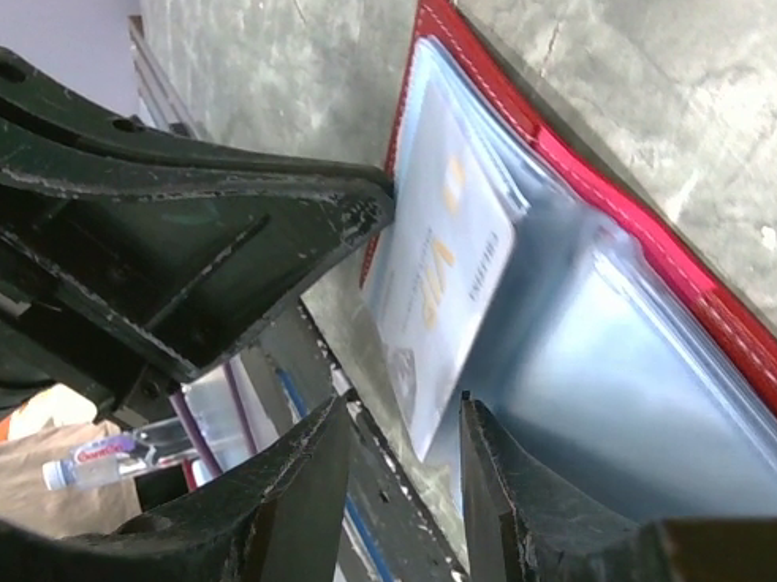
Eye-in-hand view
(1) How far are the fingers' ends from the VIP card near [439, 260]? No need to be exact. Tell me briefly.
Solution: Looks like 4cm.
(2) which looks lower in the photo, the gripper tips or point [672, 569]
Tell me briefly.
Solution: Point [672, 569] is lower in the photo.
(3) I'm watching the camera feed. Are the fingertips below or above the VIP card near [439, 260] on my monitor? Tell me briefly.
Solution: The fingertips appear below the VIP card near [439, 260] in the image.
